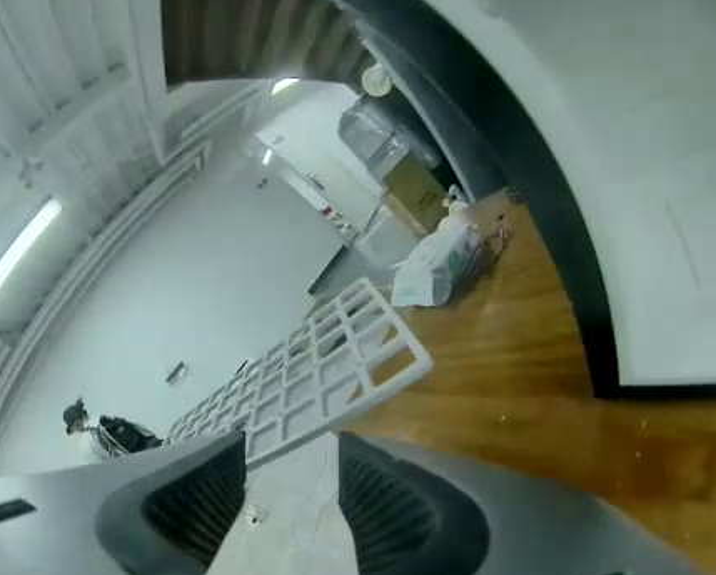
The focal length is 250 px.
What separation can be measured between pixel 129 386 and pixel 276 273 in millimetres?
2315

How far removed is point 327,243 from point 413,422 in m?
3.495

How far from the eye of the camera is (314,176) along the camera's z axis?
3479 millimetres

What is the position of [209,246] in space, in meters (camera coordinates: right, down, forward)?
(-1.794, -0.550, 2.756)

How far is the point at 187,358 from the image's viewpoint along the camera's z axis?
7.848 feet

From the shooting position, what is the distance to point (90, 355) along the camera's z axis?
1.767m

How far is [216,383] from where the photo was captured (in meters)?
2.514

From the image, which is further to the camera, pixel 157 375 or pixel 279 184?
pixel 279 184

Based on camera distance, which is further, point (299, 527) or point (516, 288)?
point (299, 527)

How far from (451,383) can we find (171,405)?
123.97 inches

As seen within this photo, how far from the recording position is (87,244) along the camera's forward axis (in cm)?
183.4

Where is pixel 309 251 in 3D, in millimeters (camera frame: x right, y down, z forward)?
(-655, -507, 3480)

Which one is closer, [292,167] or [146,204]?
[146,204]

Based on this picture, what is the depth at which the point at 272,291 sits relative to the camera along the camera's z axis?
3.097 m

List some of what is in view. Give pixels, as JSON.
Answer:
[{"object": "shelf", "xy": [306, 361]}]

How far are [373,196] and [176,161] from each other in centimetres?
288.4

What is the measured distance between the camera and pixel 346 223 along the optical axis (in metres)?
3.904

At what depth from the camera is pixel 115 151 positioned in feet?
5.076
